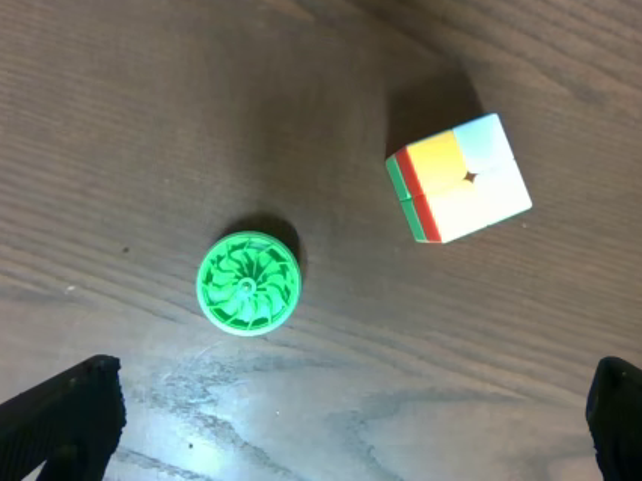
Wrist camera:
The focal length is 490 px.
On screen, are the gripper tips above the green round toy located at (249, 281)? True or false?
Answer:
False.
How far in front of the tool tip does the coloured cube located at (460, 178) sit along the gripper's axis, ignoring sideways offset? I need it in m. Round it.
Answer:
0.14 metres.
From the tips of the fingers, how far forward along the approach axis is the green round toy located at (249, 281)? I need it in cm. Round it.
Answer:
13 centimetres.
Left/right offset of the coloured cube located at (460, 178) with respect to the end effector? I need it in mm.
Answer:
53 millimetres right.
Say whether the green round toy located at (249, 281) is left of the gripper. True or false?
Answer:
True.
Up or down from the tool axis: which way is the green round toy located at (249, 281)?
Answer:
Down.
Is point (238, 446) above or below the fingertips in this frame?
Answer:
Below.
